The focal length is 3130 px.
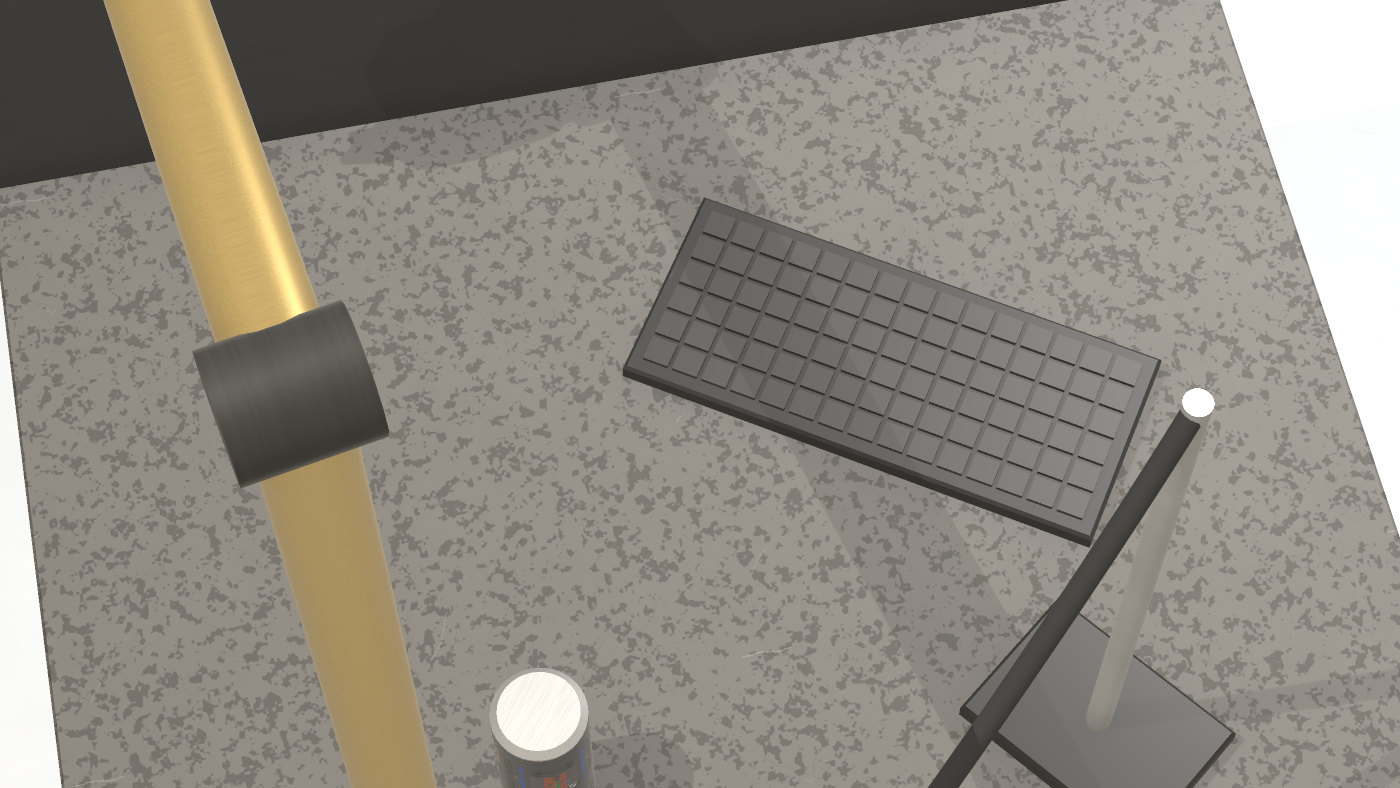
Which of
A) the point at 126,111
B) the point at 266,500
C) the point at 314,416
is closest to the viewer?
the point at 314,416

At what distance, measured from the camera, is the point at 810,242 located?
1.937 metres

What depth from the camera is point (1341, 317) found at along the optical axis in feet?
9.543

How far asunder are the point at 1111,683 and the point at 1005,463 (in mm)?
191

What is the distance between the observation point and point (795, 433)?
6.175ft

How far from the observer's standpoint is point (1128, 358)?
6.234 ft

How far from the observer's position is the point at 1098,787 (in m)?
1.777

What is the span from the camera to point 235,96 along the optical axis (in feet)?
3.971

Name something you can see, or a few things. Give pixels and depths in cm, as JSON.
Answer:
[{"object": "keyboard", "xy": [894, 370], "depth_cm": 189.4}]

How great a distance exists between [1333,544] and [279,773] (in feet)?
2.083

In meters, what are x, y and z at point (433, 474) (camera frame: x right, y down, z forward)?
(-0.160, 0.048, 1.882)

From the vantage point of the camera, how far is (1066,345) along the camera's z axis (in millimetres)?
1901

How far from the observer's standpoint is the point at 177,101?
1.199 metres

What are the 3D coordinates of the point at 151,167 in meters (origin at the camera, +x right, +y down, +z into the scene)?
(-0.347, -0.143, 1.978)

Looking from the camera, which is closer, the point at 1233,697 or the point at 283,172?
the point at 1233,697

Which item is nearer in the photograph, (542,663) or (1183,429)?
(1183,429)

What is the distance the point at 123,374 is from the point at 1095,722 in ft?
2.051

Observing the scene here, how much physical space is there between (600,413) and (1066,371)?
28.4cm
